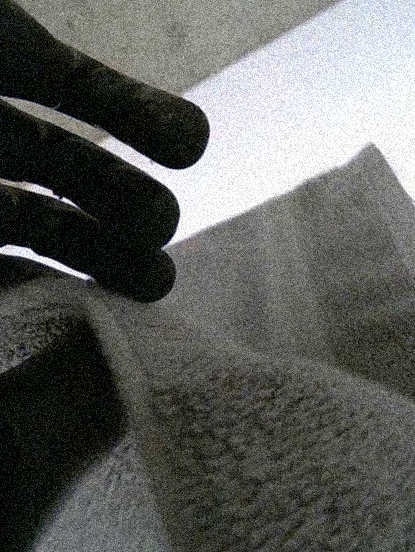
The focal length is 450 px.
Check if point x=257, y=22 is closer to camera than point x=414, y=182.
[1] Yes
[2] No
[2] No
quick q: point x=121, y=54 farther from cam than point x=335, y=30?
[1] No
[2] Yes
[2] Yes
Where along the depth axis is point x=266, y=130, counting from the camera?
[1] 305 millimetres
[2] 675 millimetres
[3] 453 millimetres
[3] 453 millimetres
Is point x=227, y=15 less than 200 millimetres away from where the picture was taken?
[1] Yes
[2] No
[2] No
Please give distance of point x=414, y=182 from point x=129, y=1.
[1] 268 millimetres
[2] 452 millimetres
[2] 452 millimetres
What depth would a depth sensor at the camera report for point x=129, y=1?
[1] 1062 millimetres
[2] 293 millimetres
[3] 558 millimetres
[3] 558 millimetres
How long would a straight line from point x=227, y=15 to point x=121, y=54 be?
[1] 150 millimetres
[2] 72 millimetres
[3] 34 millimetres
[1] 150 millimetres
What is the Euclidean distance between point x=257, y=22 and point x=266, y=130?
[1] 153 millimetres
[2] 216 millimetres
[2] 216 millimetres
